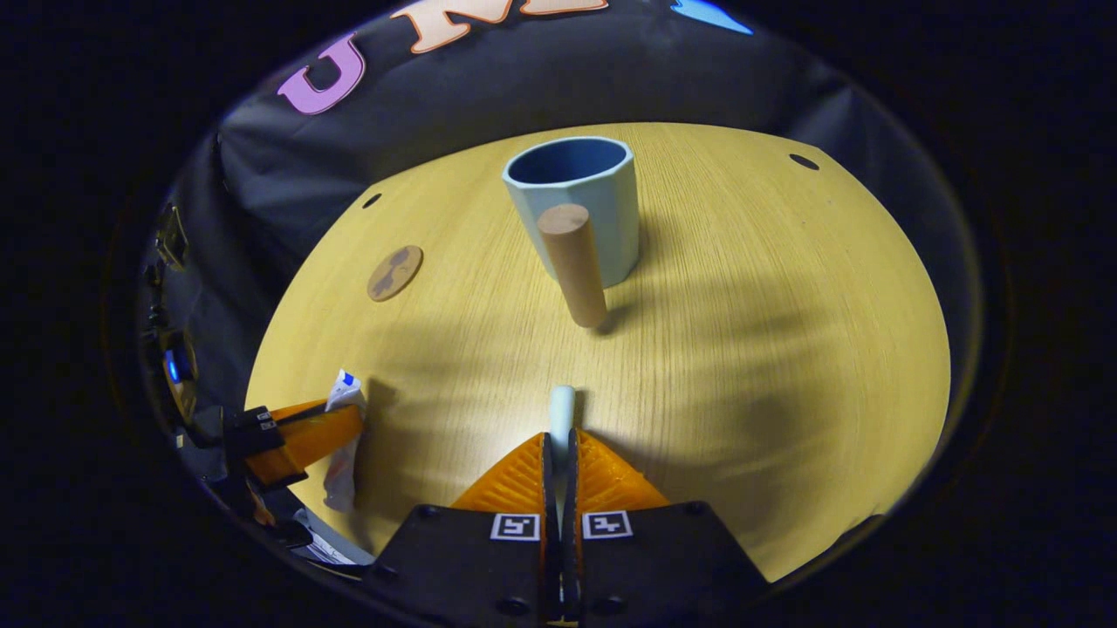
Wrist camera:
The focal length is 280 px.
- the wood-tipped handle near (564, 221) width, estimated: 1.9 cm
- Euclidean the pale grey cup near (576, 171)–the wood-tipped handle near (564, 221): 11.0 cm
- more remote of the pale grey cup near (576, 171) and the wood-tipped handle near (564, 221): the pale grey cup
